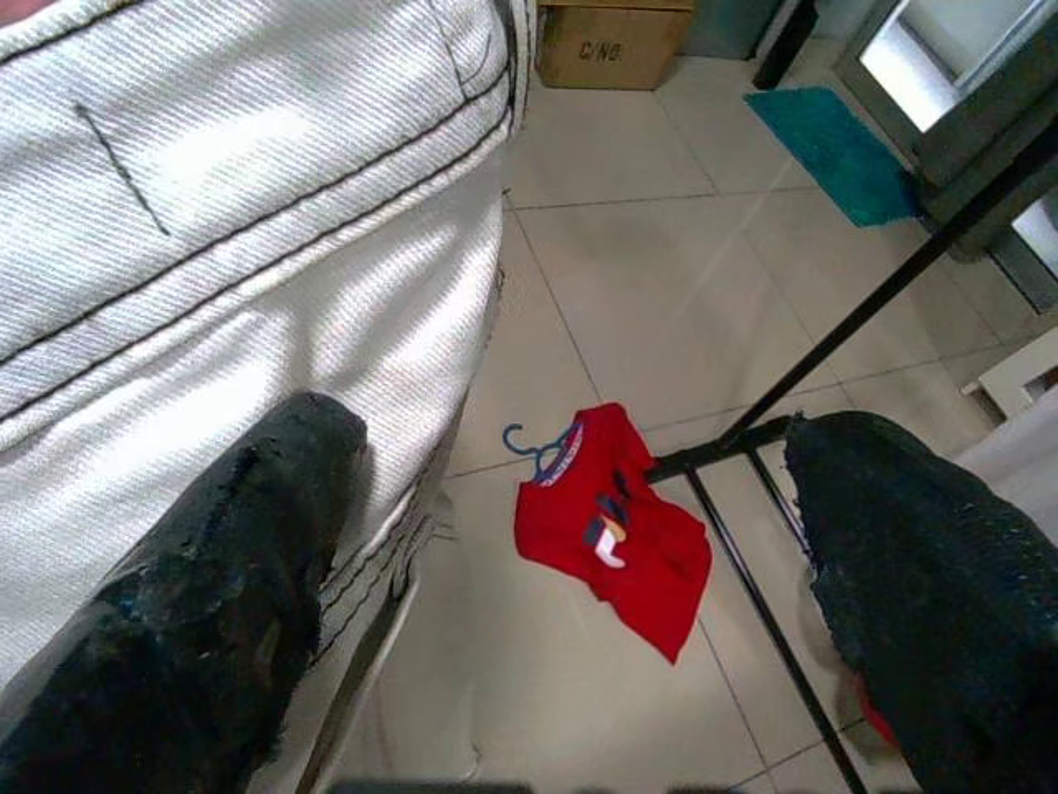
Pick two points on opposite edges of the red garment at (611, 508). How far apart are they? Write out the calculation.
True size ~ 27.9 cm
Opposite edges: (551, 466), (706, 576)
Apparent size = sqrt((706 - 551)**2 + (576 - 466)**2) = 190 px
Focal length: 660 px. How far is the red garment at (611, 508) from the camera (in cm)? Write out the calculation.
Depth = focal length * true size / apparent size = 660 * 27.9 / 190 = 96.9 cm
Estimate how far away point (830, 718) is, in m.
0.93
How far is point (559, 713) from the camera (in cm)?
86.4
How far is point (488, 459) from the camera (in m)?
1.00
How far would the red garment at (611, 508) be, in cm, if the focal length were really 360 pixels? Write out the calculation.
Depth = focal length * true size / apparent size = 360 * 27.9 / 190 = 52.9 cm
